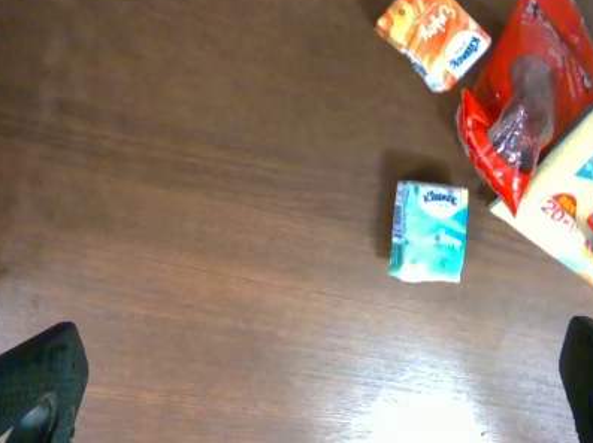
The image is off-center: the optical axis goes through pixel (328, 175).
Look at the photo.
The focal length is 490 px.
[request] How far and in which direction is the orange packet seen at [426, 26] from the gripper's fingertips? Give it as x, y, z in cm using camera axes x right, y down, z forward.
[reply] (7.3, -14.2, 25.6)
